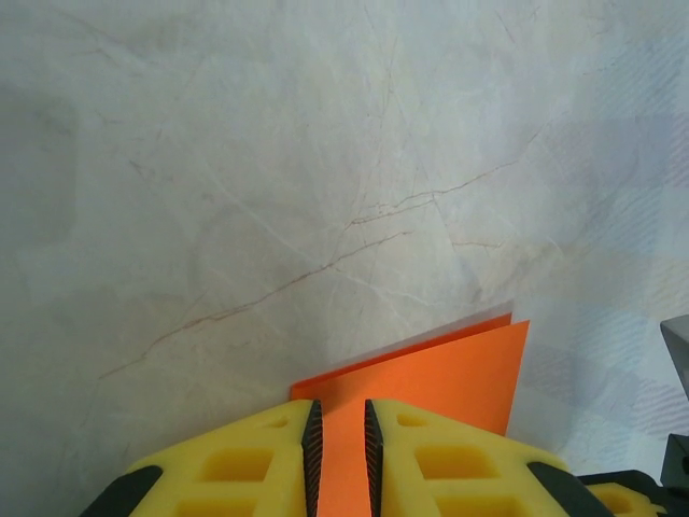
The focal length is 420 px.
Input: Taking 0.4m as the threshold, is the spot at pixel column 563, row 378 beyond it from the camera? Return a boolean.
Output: false
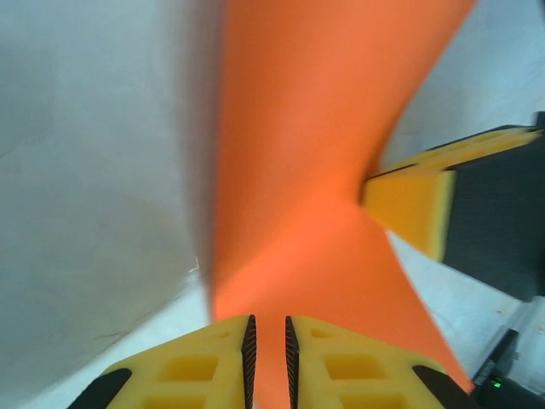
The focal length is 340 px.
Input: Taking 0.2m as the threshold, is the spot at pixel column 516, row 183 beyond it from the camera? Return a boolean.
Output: false
